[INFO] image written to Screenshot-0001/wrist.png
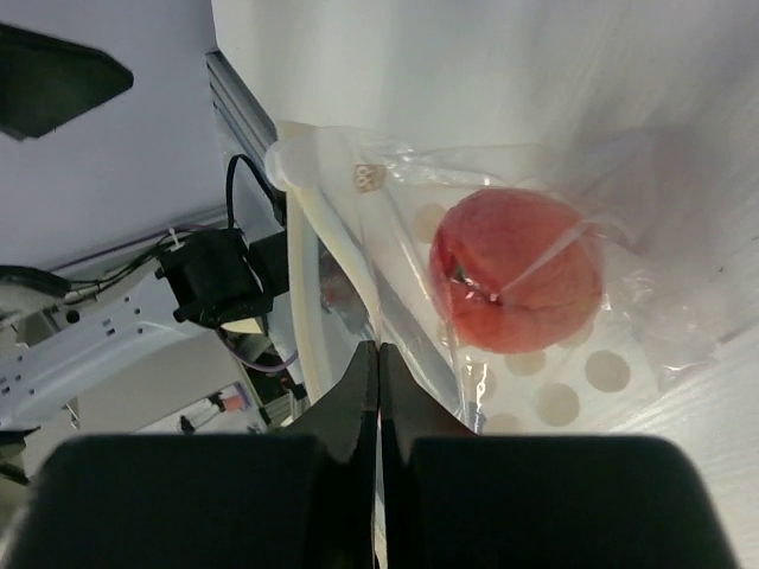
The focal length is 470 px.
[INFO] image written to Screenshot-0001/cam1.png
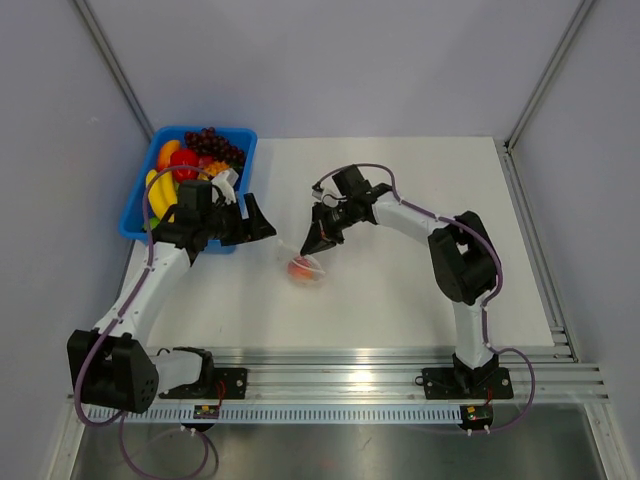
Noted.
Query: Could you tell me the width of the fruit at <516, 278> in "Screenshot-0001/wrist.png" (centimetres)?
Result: Roughly 6.1 cm.
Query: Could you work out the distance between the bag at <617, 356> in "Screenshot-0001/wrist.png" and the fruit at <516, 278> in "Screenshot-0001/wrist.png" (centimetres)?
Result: About 8.9 cm.
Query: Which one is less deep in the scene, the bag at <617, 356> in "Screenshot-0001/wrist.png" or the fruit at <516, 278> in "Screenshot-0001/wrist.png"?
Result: the fruit
